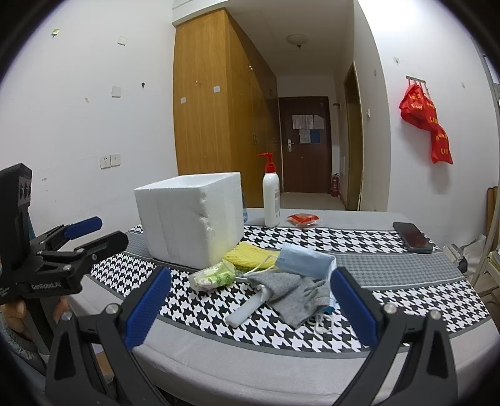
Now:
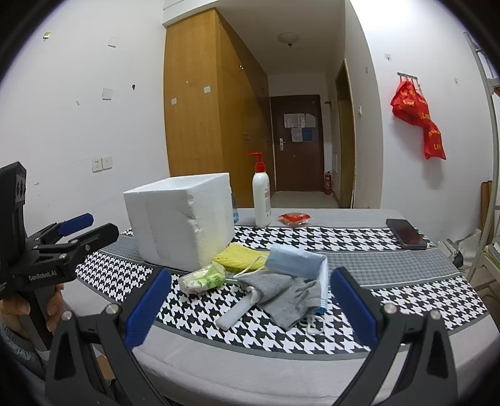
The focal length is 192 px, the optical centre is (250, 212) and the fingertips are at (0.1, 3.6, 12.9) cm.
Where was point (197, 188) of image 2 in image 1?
[209, 186]
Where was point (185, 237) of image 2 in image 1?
[196, 235]
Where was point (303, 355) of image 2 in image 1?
[311, 353]
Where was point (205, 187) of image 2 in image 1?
[217, 186]
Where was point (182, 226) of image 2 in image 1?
[193, 224]
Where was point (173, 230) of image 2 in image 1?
[184, 227]
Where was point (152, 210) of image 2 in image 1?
[163, 207]
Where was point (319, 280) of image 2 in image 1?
[328, 279]
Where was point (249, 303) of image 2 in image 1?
[258, 301]
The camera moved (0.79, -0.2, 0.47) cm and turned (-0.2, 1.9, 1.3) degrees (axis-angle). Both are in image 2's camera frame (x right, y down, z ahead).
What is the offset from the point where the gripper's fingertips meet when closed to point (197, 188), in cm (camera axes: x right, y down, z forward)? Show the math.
Match in image 1: (209, 186)
Lens distortion: small
Without the rotation = (209, 186) rotated by (0.2, -1.9, -1.3) degrees = (202, 186)
Parallax in x = 202 - 197 = 5 px, too small to triangulate
Depth by eye ≈ 29.9 cm
Right of the camera ≈ -8.5 cm
Down from the camera ≈ -3.9 cm
From the fingertips = (right, down, depth) - fingertips = (-8.5, -3.9, 29.9) - (0.1, 3.6, 12.9) = (-8.6, -7.5, 17.0) cm
If I closed now, would that point be between the fingertips? no
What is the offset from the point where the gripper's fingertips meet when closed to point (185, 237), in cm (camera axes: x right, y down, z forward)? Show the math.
Match in image 1: (196, 235)
Lens distortion: small
Without the rotation = (196, 235) rotated by (0.2, -1.9, -1.3) degrees = (190, 236)
Parallax in x = 190 - 185 = 5 px, too small to triangulate
Depth by eye ≈ 30.6 cm
Right of the camera ≈ -10.8 cm
Down from the camera ≈ 4.2 cm
From the fingertips = (right, down, depth) - fingertips = (-10.8, 4.2, 30.6) - (0.1, 3.6, 12.9) = (-10.9, 0.6, 17.7) cm
If I closed now, would that point be between the fingertips? no
